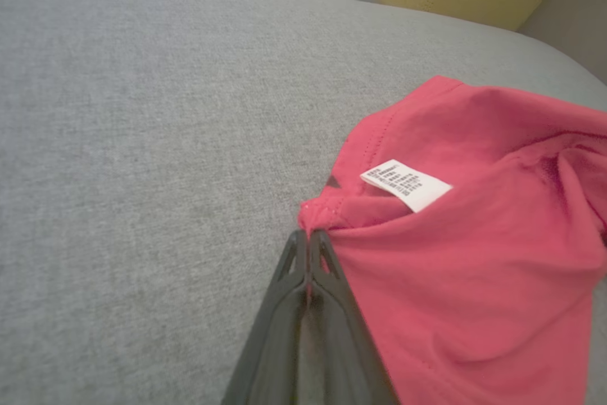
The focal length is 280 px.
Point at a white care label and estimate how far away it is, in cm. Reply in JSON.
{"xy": [406, 184], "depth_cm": 12.4}
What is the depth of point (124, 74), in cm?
12.9
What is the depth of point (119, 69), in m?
0.130
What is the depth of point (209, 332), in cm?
8.7
